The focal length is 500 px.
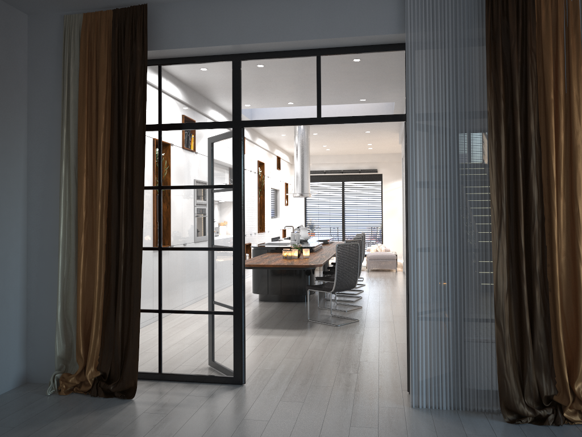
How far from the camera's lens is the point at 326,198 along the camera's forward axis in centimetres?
1680

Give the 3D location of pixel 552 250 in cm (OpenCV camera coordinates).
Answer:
(175, 30, 337)

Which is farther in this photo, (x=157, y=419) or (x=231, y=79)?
(x=231, y=79)

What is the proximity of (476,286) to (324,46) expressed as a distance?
2.14m

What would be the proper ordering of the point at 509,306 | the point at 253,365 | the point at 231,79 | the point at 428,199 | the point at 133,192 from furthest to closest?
the point at 253,365, the point at 231,79, the point at 133,192, the point at 428,199, the point at 509,306

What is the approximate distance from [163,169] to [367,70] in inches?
73.3

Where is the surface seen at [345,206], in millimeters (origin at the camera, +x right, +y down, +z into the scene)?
(1835, 52, 16853)

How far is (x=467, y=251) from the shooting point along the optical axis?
3570 mm

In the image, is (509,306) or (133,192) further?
(133,192)

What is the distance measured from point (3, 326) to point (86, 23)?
2509 mm

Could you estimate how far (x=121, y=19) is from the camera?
4.02m

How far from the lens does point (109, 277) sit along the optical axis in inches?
156

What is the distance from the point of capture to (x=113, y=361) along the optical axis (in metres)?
3.87

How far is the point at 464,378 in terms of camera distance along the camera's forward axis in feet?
11.6

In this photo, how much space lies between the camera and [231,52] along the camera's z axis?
412 centimetres

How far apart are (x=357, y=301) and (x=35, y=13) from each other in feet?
19.3

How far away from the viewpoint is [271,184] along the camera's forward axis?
13768mm

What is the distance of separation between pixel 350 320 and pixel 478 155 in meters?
3.60

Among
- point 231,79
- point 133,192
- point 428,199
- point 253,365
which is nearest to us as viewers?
point 428,199

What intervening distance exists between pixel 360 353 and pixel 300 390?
121cm

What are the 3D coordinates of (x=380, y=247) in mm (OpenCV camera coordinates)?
(2550, 1209, 14350)

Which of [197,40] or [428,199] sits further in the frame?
[197,40]

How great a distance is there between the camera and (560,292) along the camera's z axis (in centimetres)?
339
